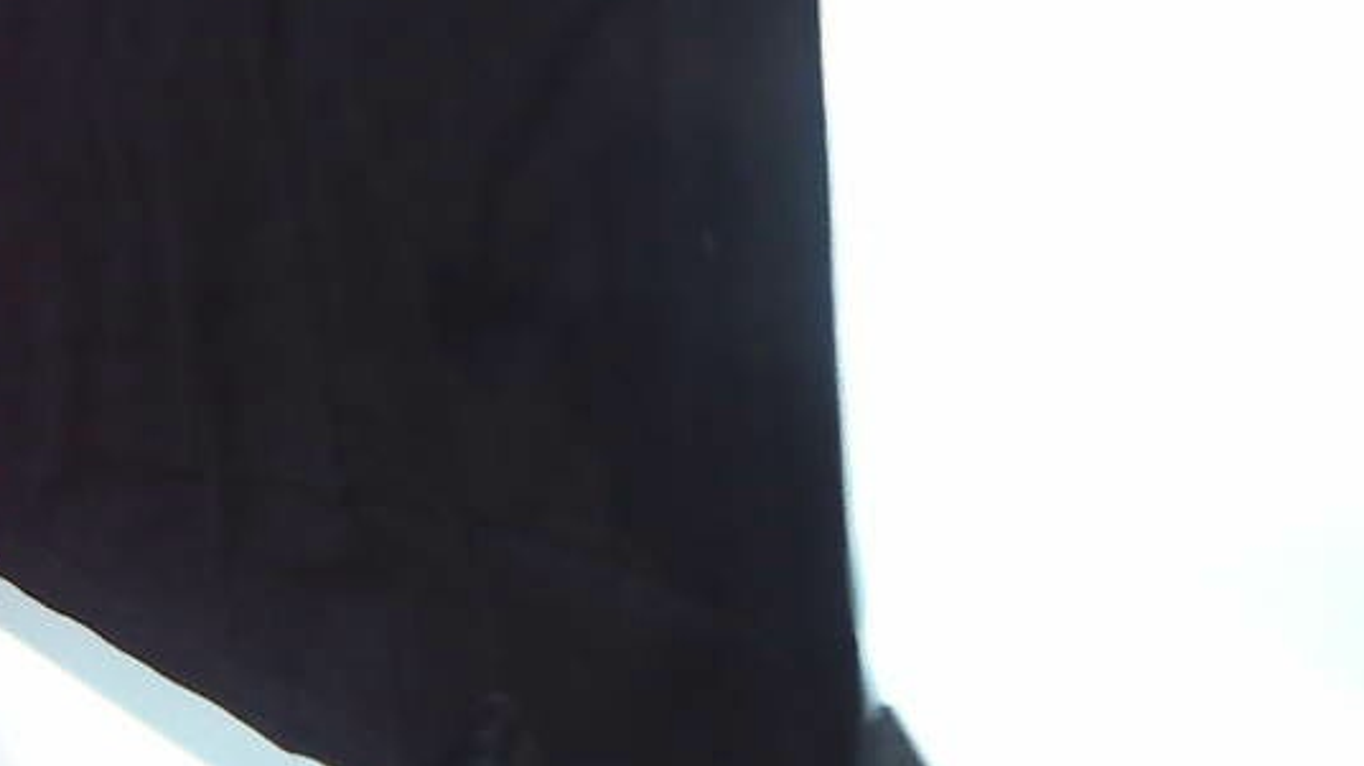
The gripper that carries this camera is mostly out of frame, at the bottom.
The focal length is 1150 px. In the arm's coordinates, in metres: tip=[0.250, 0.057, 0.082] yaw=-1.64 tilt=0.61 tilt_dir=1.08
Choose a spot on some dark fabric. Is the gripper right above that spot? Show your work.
Dark fabric: pixel (405, 327)
Where the gripper would land: (995, 482)
Error right in the picture ~ -0.106 m
Error up in the picture ~ 0.000 m
Picture right, in the arm's axes = (cos(yaw), sin(yaw)) = (cos(-1.64), sin(-1.64)) = (-0.069, -0.998)
Picture up, in the arm's axes = (-sin(yaw), cos(yaw)) = (0.998, -0.069)
Move = error right * picture right + error up * picture up = -0.106 * (-0.069, -0.998) + 0.000 * (0.998, -0.069) = (0.007, 0.106) m
Target = tip + move = (0.250, 0.057) + (0.007, 0.106) = (0.257, 0.163) m
Length of the move = sqrt(0.007**2 + 0.106**2) = 0.106 m
Lined up (within 0.02 m)? 0.106 >= 0.02, so no
